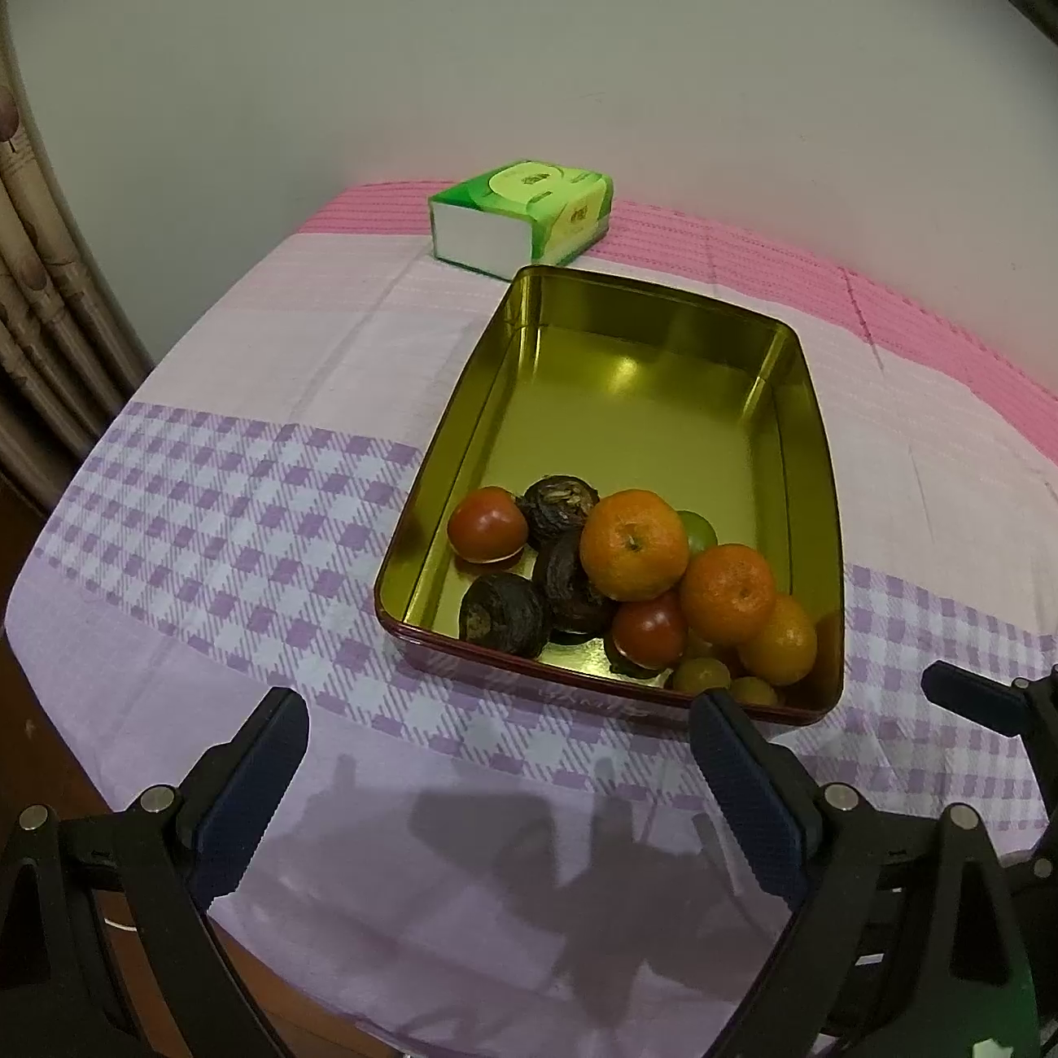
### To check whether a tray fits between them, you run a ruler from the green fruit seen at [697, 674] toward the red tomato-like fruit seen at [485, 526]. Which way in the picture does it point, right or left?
left

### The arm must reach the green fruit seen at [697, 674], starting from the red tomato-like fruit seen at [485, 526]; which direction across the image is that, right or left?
right

